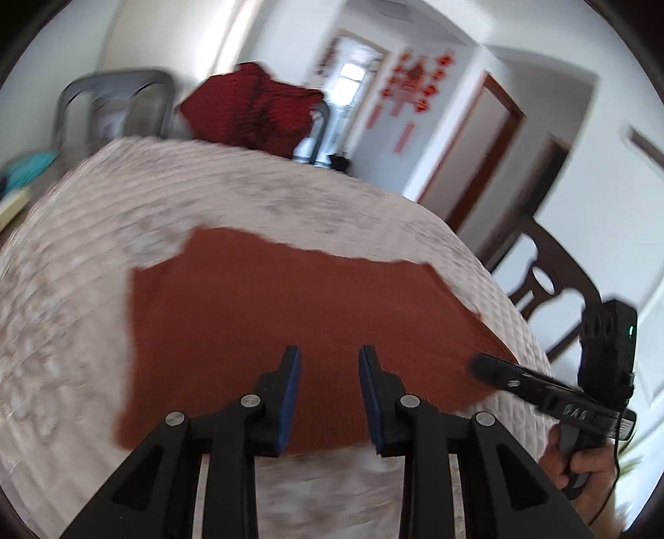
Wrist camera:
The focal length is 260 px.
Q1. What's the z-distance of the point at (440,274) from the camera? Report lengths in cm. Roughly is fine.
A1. 35 cm

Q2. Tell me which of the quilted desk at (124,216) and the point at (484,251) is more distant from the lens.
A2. the point at (484,251)

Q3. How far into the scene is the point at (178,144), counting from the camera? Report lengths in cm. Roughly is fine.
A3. 37 cm

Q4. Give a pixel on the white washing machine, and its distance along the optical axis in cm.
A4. I can't spot any white washing machine.

